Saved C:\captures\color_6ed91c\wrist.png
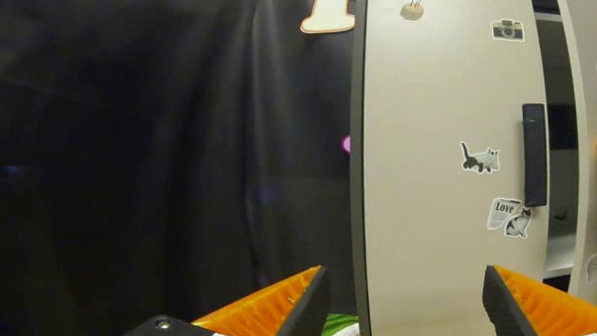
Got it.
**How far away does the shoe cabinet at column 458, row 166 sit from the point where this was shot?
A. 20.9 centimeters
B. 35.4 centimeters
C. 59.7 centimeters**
B

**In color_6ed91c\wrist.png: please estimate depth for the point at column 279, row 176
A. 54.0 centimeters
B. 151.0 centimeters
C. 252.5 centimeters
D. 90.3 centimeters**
D

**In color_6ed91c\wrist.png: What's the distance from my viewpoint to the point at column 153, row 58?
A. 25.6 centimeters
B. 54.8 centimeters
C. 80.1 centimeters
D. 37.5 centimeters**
B

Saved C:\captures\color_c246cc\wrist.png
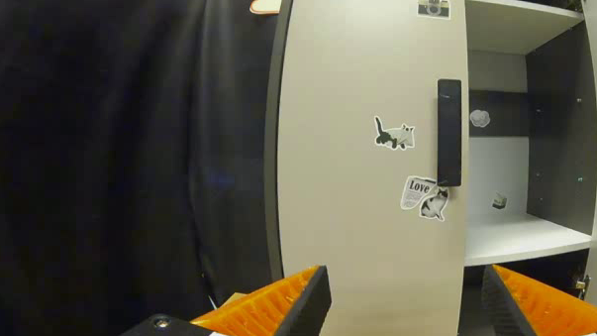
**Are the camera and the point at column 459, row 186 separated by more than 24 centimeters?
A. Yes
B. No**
A

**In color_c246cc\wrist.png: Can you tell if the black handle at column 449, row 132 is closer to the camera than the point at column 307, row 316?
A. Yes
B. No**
B

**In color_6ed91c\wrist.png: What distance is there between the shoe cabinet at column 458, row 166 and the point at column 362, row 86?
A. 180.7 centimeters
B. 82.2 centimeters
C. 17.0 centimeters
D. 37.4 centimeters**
C

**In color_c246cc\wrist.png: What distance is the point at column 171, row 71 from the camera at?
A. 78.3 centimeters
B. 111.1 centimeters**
A

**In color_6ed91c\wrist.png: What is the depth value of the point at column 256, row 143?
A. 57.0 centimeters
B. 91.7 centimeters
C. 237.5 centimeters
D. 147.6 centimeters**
B

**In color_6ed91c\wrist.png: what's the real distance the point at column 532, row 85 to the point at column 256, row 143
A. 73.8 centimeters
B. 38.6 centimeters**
A

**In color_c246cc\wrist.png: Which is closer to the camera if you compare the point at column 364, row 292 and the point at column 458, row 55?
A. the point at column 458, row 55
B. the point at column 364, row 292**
A

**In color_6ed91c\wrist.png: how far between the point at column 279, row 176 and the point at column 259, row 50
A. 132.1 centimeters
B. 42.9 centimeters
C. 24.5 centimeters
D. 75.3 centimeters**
B

